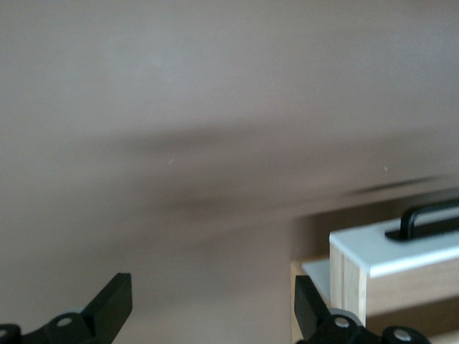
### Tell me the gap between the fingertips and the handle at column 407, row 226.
Approx. 28cm.

